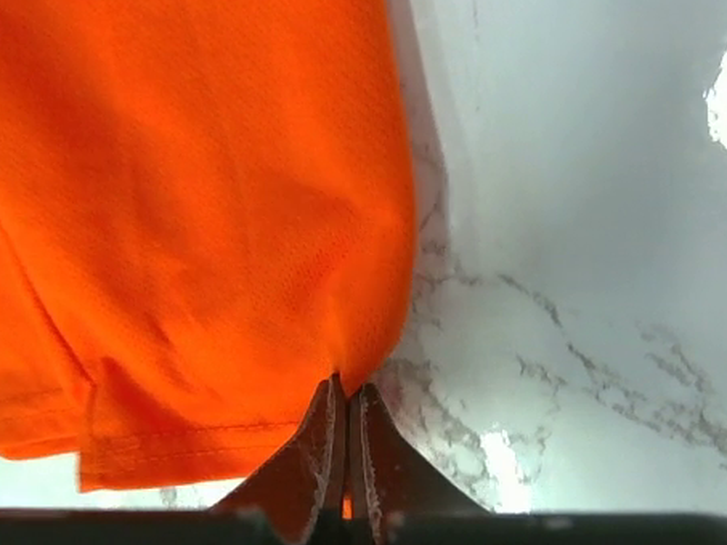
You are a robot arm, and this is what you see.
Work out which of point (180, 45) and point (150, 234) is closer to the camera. Point (180, 45)
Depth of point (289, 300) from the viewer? 15.0 cm
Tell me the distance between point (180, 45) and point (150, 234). 4.6 cm
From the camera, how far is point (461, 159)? 12.8 cm
